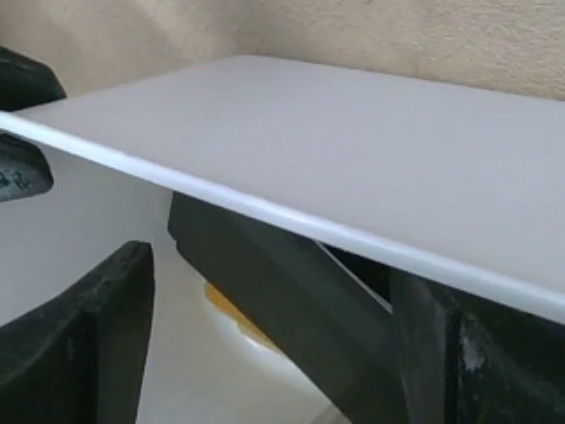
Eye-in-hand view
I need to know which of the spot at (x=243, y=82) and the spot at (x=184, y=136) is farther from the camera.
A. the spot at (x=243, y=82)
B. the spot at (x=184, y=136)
A. the spot at (x=243, y=82)

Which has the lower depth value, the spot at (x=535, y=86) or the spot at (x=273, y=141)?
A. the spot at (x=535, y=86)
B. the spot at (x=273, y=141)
B. the spot at (x=273, y=141)

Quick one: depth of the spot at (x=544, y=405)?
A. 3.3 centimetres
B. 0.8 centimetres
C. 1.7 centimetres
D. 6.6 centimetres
D. 6.6 centimetres

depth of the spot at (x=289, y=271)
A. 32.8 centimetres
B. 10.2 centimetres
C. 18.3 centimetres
C. 18.3 centimetres

